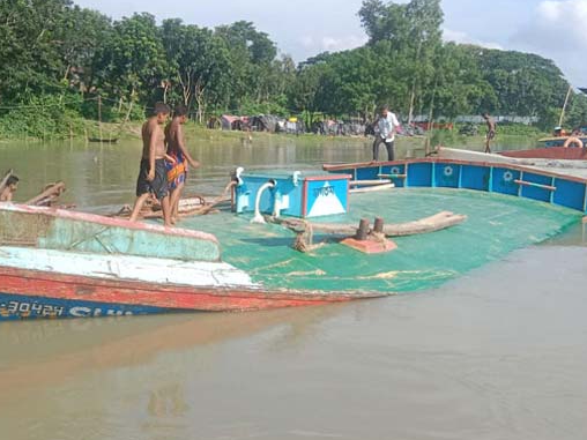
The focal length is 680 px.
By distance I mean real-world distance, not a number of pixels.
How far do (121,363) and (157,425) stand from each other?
44.1 inches

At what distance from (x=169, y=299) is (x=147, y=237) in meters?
0.63

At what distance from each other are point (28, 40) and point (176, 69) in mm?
10184

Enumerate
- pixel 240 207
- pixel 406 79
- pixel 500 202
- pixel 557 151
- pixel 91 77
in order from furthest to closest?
1. pixel 406 79
2. pixel 91 77
3. pixel 557 151
4. pixel 500 202
5. pixel 240 207

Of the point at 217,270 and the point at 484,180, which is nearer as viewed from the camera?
the point at 217,270

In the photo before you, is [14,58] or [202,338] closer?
[202,338]

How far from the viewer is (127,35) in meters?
42.0

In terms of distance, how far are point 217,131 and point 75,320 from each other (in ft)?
135

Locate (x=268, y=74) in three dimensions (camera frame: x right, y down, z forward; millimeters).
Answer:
(-2309, -13449, 63136)

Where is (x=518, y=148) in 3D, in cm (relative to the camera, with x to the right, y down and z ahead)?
(1602, -511, 4961)

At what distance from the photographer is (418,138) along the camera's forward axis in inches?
2390

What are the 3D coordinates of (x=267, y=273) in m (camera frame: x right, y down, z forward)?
(-0.28, 0.56, 7.22)

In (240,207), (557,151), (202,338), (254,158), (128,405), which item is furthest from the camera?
(254,158)

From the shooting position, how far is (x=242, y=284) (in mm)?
6718

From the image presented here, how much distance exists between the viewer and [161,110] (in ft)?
23.4

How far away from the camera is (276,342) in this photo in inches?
245

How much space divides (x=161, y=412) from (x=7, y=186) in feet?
11.4

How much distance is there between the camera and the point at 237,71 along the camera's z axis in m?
49.9

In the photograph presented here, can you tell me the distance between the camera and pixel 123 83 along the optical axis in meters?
43.4

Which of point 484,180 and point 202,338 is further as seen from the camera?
point 484,180

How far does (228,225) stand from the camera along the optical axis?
8.78 metres

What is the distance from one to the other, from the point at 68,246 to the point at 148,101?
1654 inches

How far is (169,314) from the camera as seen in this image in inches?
254
